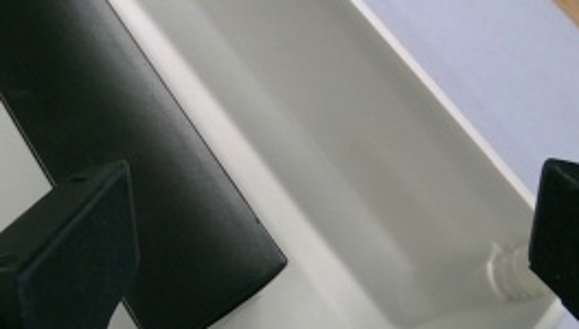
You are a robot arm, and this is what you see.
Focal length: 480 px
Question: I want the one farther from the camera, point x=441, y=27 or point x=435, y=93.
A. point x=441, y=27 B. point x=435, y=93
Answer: A. point x=441, y=27

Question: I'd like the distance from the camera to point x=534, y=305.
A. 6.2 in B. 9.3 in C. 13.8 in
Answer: A. 6.2 in

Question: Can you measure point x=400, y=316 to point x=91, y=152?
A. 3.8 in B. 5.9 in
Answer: B. 5.9 in

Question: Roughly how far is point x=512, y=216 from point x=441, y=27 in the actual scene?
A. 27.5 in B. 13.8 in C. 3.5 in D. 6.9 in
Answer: D. 6.9 in

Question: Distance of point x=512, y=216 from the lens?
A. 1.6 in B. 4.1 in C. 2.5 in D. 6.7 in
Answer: D. 6.7 in

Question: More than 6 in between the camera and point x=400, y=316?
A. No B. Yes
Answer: B. Yes

